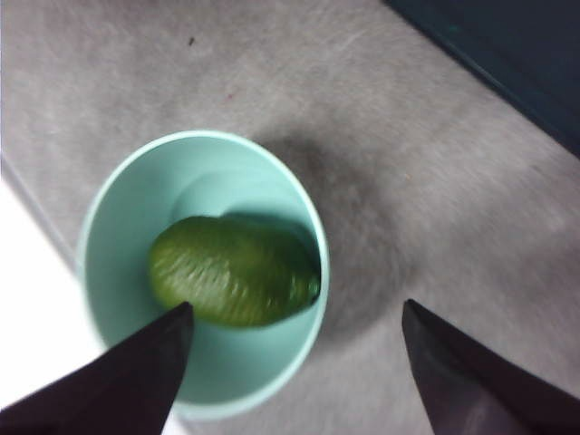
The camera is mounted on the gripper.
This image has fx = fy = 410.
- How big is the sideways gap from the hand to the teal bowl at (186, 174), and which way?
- left: 5.6 cm
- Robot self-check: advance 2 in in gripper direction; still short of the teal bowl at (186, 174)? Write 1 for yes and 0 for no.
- 1
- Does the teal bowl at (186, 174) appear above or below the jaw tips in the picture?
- above
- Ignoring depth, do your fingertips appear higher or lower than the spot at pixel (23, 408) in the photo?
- higher
